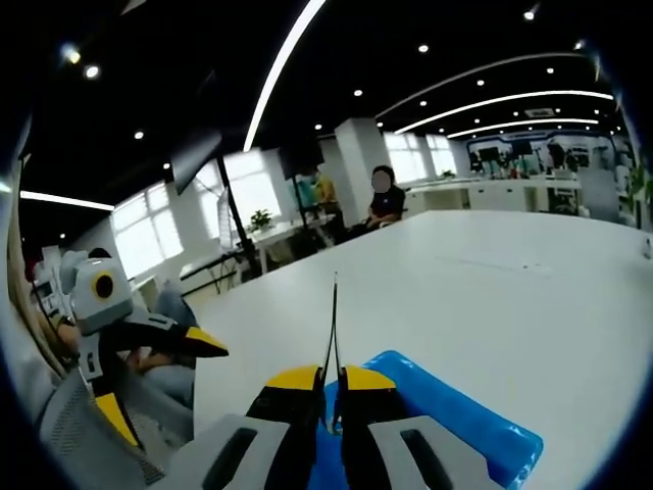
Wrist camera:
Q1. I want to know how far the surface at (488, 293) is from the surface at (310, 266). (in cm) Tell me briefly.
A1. About 52.2 cm, straight-line.

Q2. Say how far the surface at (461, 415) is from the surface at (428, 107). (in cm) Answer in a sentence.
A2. The distance is about 527.5 cm.

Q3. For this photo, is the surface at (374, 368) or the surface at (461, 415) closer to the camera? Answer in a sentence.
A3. The surface at (461, 415) sits closer.

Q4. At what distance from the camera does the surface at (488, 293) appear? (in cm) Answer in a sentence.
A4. Its depth is about 28.0 cm.

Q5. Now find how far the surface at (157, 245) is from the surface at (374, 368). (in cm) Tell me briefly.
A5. Best guess: 462.3 cm.

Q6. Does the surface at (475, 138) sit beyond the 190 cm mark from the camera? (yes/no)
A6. Yes.

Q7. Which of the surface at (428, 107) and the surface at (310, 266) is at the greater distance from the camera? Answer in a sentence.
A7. The more distant is the surface at (428, 107).

